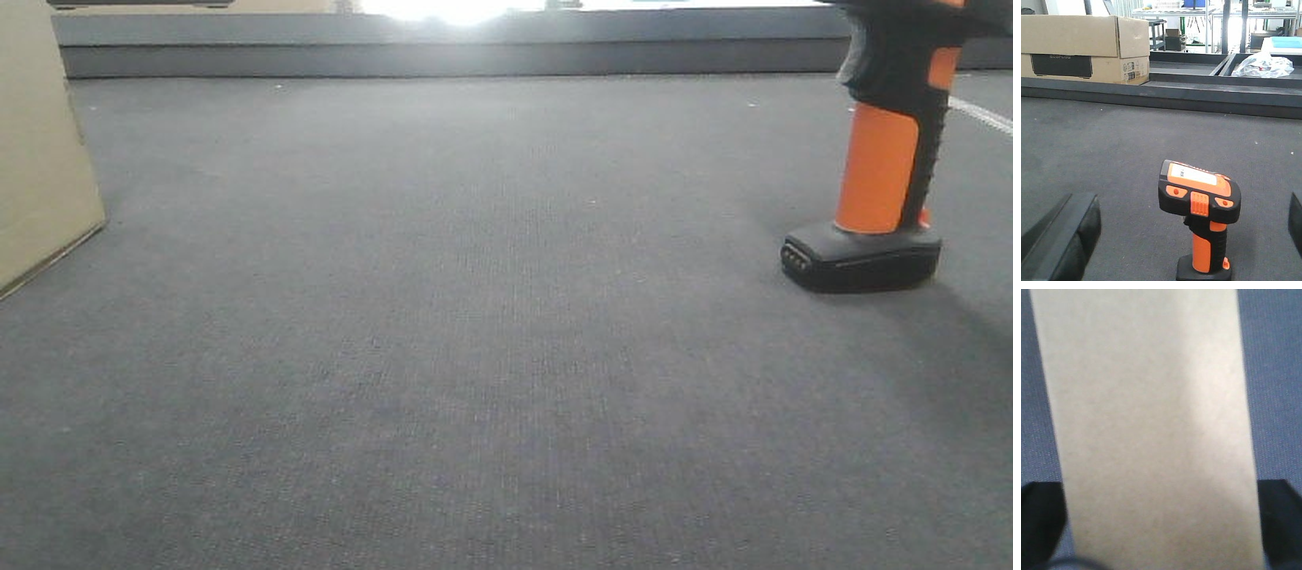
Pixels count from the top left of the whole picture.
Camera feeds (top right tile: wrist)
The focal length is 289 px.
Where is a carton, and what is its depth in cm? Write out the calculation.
Location: (1074, 41)
Endpoints: (1076, 80), (1077, 15)
Apparent size = √((1077 - 1076)² + (80 - 15)²) = 65 px
True size ≈ 22.8 cm
Distance from the camera = focal length · true size / apparent size = 289 · 22.8 / 65 = 101.4 cm
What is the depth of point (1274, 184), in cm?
61.6
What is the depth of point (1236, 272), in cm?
43.2
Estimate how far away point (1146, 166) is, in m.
0.69
